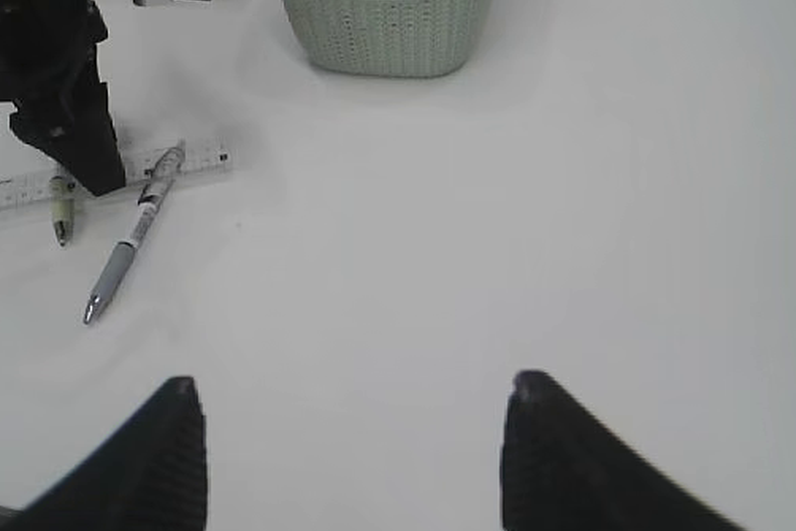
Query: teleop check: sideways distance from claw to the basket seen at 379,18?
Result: In the left-right direction, the basket seen at 379,18 is displaced from the claw by 0.029 meters right.
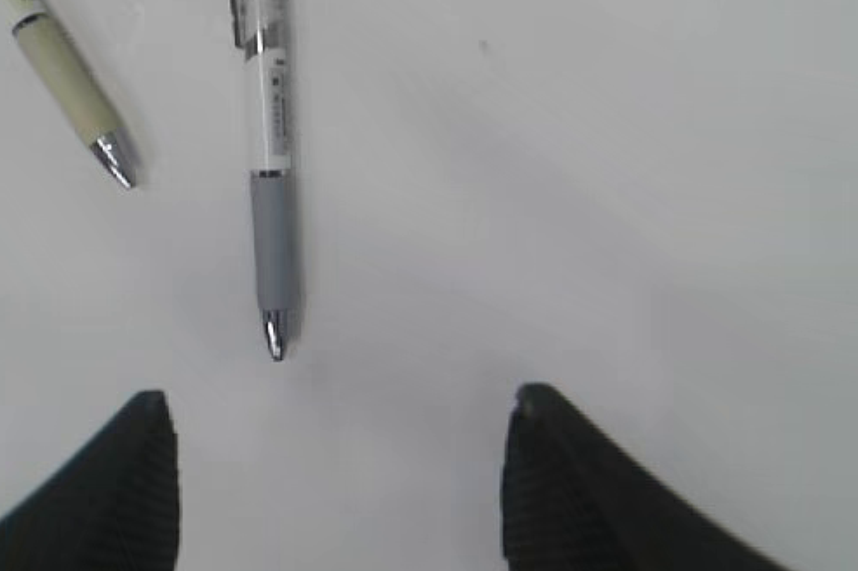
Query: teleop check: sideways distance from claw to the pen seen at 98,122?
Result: In the left-right direction, the pen seen at 98,122 is displaced from the claw by 0.065 meters left.
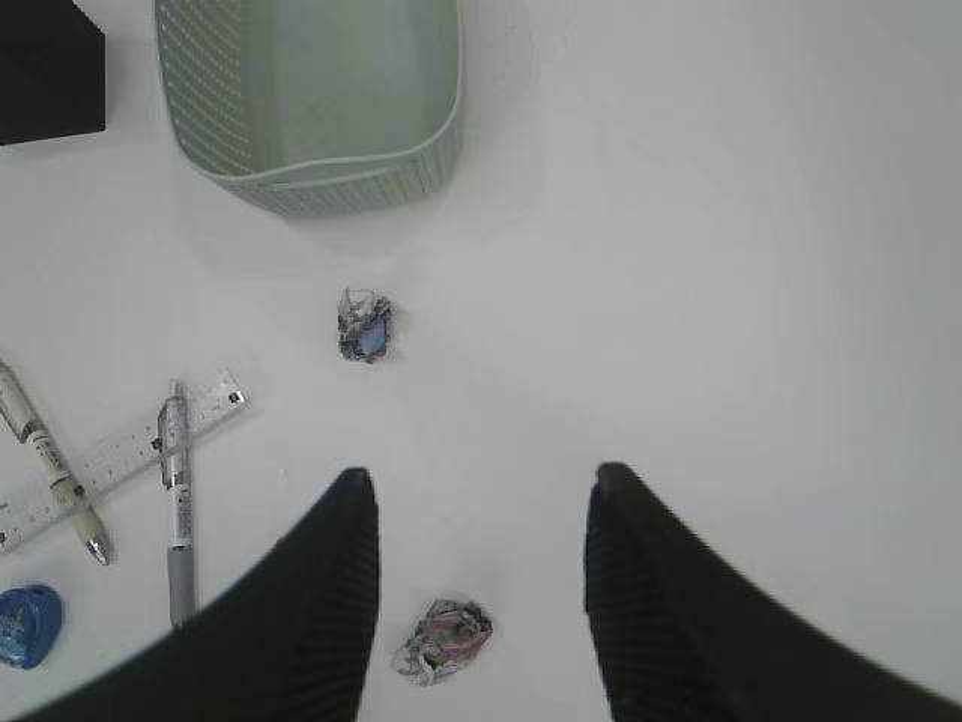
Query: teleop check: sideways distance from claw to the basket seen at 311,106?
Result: In the left-right direction, the basket seen at 311,106 is displaced from the claw by 0.097 meters left.
